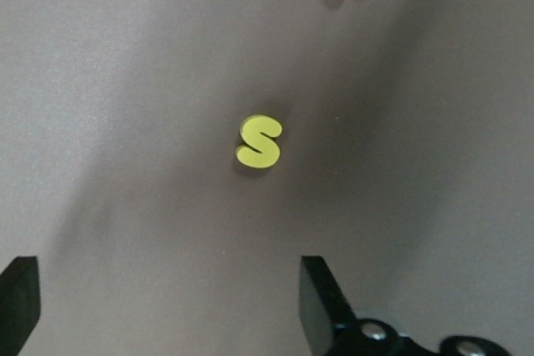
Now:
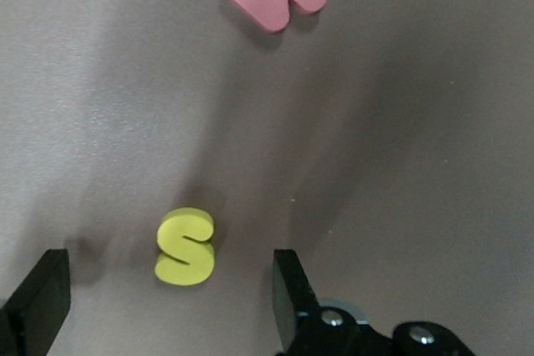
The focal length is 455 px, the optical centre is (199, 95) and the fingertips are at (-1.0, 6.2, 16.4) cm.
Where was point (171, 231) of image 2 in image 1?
[252, 128]
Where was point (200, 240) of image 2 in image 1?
[272, 136]
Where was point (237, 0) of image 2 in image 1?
out of view
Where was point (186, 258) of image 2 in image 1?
[260, 148]
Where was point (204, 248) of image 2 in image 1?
[274, 142]
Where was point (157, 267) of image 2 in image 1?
[239, 153]
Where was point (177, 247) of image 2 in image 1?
[255, 140]
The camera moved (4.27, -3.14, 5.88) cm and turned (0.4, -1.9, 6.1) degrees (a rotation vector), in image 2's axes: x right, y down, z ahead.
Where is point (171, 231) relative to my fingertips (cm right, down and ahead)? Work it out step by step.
Same point in image 1: (252, 128)
Lens distortion: small
Corrected for the turn = (252, 128) rotated by (-0.4, 1.9, -6.1) degrees = (271, 125)
Parallax in y = 125 - 231 = -106 px
Pixels from centre = 125 - 95 = 30 px
Depth = (focal length · move down - pixels from centre · move ahead) / parallax = (455 · (-3.14) - 30 · 5.88) / (-106) = (-1428.7 - 176.4) / (-106) = -1605.1 / (-106) = 15.1 cm
Right of the camera = (x - centre x) · depth / focal length = (171 - 199) · 15.1 / 455 = -0.9 cm
Down from the camera = (y - centre y) · depth / focal length = (231 - 95) · 15.1 / 455 = 4.5 cm
Offset = (right, down, depth) - fingertips = (-0.9, 4.5, 15.1) - (-1.0, 6.2, 16.4) = (0.1, -1.7, -1.3) cm
Between the fingers? maybe
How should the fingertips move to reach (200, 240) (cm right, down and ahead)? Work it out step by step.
Same point in image 1: (272, 136)
Lens distortion: small
Corrected for the turn = (272, 136) rotated by (-0.4, 1.9, -6.1) degrees = (292, 131)
Parallax in y = 131 - 240 = -109 px
Pixels from centre = 131 - 95 = 36 px
Depth = (focal length · move down - pixels from centre · move ahead) / parallax = (455 · (-3.14) - 36 · 5.88) / (-109) = (-1428.7 - 211.68) / (-109) = -1640.38 / (-109) = 15.0 cm
Right of the camera = (x - centre x) · depth / focal length = (200 - 199) · 15.0 / 455 = 0.0 cm
Down from the camera = (y - centre y) · depth / focal length = (240 - 95) · 15.0 / 455 = 4.8 cm
Offset = (right, down, depth) - fingertips = (0.0, 4.8, 15.0) - (-1.0, 6.2, 16.4) = (1.0, -1.4, -1.4) cm
Between the fingers? maybe
